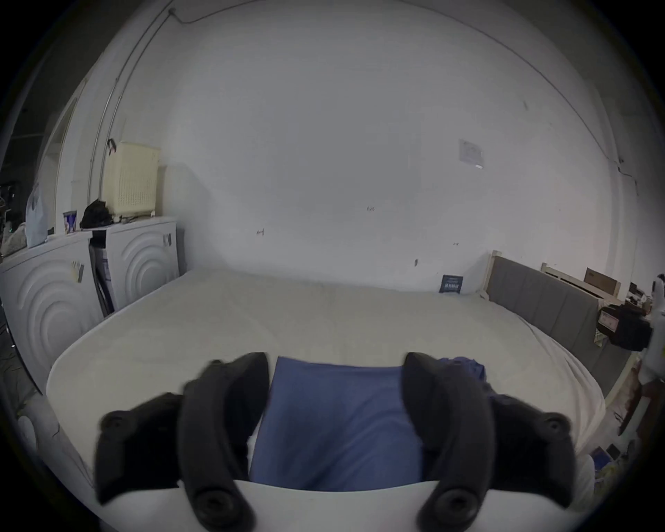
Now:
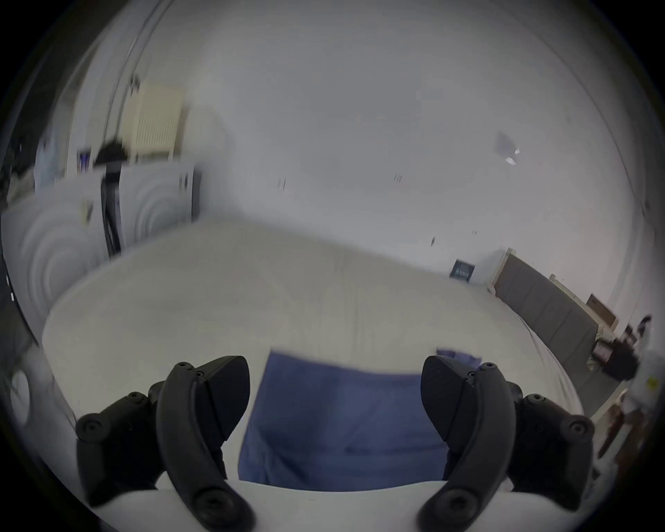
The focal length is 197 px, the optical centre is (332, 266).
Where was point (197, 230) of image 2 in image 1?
[185, 286]
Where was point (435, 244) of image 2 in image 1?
[419, 264]
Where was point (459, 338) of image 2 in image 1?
[457, 352]
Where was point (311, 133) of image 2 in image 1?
[282, 178]
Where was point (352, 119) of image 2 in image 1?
[318, 159]
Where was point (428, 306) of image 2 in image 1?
[421, 327]
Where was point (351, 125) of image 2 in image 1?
[317, 165]
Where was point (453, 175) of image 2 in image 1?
[423, 193]
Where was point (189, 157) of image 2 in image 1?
[171, 215]
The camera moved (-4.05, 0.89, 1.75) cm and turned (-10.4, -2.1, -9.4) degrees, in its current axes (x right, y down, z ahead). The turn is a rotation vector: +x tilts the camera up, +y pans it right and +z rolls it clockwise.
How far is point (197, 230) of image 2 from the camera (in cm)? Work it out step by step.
Same point in image 1: (185, 286)
Lens distortion: too large to triangulate
Depth by eye ≈ 92.5 cm
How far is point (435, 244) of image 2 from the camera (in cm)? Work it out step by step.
Same point in image 1: (419, 264)
Lens distortion: too large to triangulate
Depth by eye ≈ 115.1 cm
